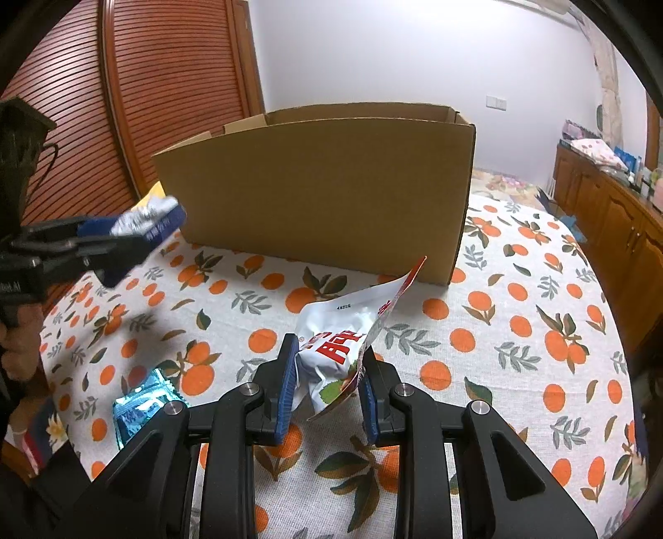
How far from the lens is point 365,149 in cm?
14.0

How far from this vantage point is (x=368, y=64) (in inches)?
56.71

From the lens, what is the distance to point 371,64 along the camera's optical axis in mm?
1433

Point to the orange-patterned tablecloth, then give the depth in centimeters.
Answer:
(518, 332), 14.2 centimeters

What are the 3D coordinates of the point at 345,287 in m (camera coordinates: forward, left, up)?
(0.201, -0.016, -0.010)

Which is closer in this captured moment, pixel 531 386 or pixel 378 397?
pixel 378 397

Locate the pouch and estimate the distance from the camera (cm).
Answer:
(145, 214), 12.3 cm

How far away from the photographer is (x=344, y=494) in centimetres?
8.9

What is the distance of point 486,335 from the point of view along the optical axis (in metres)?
0.147

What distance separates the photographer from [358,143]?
0.139m

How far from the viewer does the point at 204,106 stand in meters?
0.849

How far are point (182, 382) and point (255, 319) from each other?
73 mm

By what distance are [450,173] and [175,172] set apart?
0.247 metres

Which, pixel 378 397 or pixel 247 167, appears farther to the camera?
pixel 247 167

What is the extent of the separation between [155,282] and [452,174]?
294 millimetres

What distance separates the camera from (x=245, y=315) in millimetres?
190

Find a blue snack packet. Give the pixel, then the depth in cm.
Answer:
(141,406), 11.3 cm

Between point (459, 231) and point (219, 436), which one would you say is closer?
point (219, 436)

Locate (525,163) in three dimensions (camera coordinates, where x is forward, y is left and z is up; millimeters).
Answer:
(1445, -1624, 904)

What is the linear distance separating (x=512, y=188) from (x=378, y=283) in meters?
1.268
